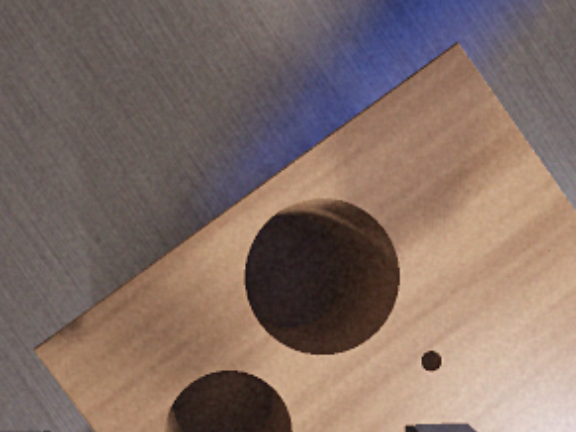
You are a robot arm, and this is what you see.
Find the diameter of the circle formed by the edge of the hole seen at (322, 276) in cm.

approximately 3 centimetres

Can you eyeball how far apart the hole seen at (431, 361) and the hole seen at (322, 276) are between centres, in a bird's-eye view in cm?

approximately 3 centimetres

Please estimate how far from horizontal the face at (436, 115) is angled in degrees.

approximately 0°

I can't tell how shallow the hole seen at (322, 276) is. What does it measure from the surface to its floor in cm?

approximately 5 centimetres

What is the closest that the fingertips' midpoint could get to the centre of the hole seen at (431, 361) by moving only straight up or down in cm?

approximately 5 centimetres

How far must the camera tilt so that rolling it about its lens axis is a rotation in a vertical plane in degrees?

approximately 80°

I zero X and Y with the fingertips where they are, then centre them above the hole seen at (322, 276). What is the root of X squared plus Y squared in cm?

approximately 4 centimetres

